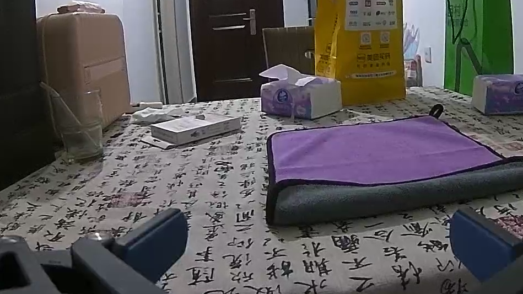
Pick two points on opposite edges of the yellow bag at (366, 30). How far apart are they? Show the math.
Real size ≈ 19.3 cm
Edges: (314, 33), (401, 29)
Size in pixels = √((401 − 314)² + (33 − 29)²) = 87 px
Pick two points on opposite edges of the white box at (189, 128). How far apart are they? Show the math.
Real size ≈ 14.2 cm
Edges: (154, 137), (233, 117)
Size in pixels = √((233 − 154)² + (137 − 117)²) = 81 px
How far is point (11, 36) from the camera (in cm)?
46.2
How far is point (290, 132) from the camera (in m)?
0.658
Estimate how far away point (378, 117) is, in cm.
75.6
